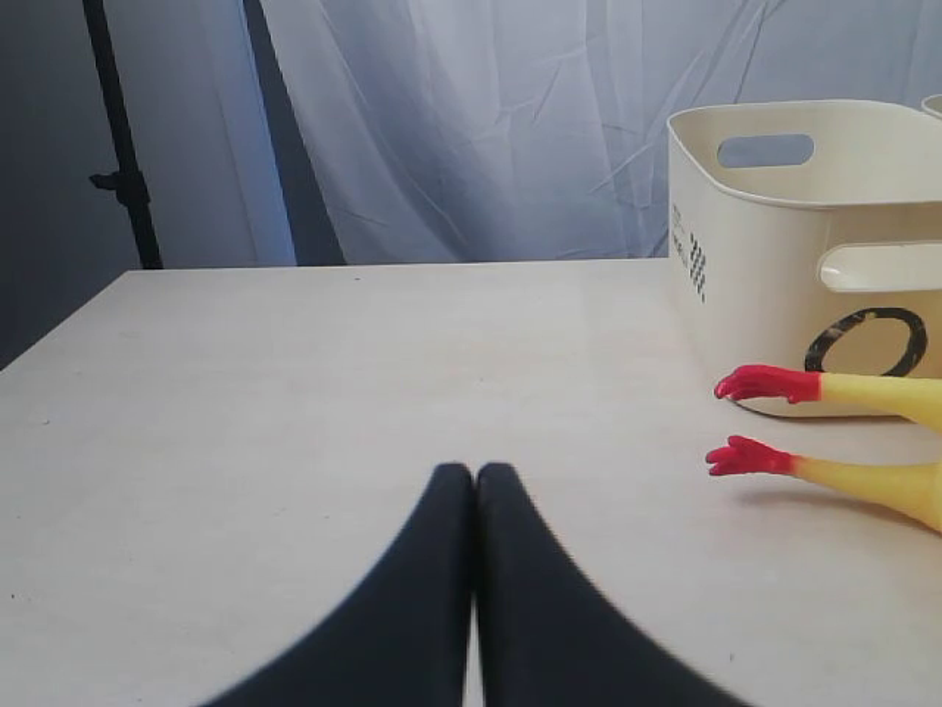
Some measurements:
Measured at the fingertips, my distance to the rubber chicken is 31.3 centimetres.
